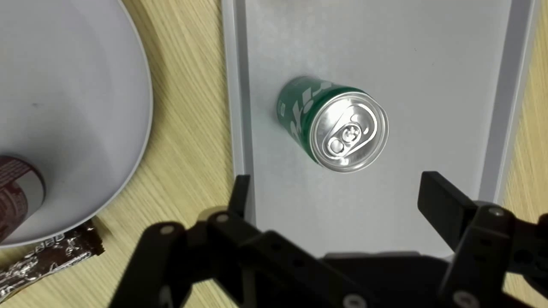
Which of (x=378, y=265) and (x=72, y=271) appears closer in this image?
(x=378, y=265)

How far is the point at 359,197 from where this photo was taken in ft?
1.122

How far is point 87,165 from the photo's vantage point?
0.269 meters

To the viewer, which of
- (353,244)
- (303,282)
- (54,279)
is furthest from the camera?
(353,244)

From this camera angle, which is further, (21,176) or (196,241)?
(21,176)

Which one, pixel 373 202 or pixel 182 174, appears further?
pixel 373 202

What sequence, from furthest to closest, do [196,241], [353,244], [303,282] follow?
[353,244]
[196,241]
[303,282]

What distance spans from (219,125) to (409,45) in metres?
0.198

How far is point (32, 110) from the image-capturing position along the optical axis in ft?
0.831

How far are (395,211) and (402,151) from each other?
0.071m

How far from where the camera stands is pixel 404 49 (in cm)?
30.3

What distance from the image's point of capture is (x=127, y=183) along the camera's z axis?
288 millimetres

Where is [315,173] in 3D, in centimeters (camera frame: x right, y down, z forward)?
(4.1, 2.0, 32.3)

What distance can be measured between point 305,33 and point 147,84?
0.472 feet

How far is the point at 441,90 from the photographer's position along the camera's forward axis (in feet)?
1.058

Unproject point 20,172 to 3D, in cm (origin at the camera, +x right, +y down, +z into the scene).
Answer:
(-19.9, 1.4, 24.5)

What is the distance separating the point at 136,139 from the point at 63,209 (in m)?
0.088

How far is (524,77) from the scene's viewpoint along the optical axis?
32.1 centimetres

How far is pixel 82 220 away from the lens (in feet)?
0.888

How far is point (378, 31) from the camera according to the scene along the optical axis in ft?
0.963

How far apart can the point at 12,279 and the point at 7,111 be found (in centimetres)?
14.1

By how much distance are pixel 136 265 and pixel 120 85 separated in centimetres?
21.0

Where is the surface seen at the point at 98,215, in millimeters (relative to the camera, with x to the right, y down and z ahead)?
(-164, 57, 290)
